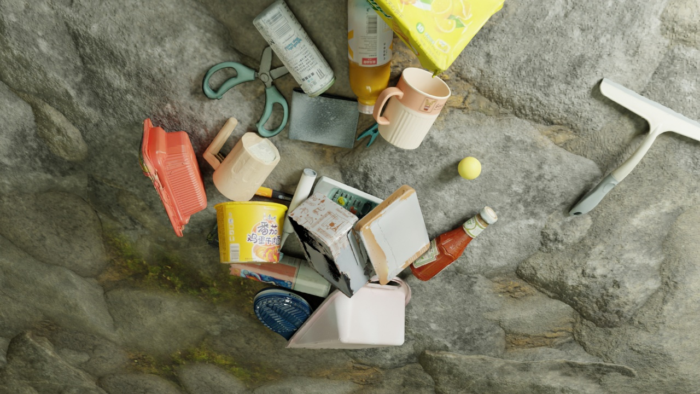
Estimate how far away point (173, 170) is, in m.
0.867
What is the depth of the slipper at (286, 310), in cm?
114.1
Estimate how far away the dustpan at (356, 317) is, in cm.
112.6
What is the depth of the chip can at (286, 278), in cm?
107.2
